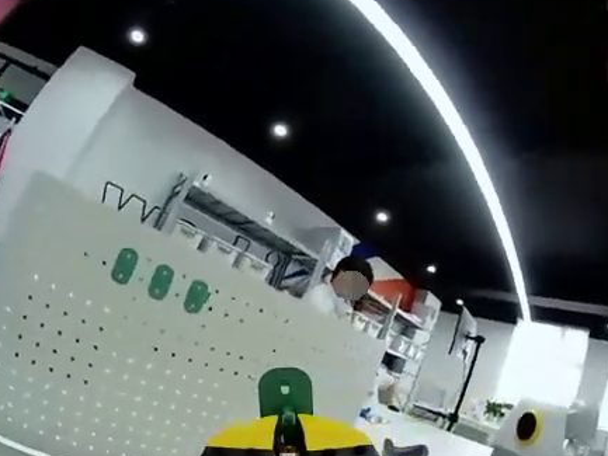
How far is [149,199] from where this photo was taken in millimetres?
2489

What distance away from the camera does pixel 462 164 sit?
102.94 inches

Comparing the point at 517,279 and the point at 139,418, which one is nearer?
the point at 139,418

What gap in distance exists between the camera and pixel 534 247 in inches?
121.42

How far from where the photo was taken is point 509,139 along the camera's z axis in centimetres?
204.0

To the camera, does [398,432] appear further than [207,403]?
Yes

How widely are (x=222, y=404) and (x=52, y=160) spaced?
8.017ft

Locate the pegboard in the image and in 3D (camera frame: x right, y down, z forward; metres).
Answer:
(134, 371), at (-0.218, 0.176, 0.301)

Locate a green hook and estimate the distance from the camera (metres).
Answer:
(285, 390), 0.121 metres

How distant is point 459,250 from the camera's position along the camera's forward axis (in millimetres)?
4036

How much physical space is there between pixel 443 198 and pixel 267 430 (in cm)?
355.5

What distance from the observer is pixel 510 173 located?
2.349m

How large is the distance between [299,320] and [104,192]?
99.78 inches

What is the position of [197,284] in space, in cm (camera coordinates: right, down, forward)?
(-14.0, 7.1, 36.6)

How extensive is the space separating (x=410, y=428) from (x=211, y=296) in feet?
5.191

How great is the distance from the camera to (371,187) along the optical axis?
352.5cm

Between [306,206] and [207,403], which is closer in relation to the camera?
[207,403]

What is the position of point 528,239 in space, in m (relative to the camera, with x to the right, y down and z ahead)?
(2.873, -0.001, 3.001)

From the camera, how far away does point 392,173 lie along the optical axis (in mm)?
3182
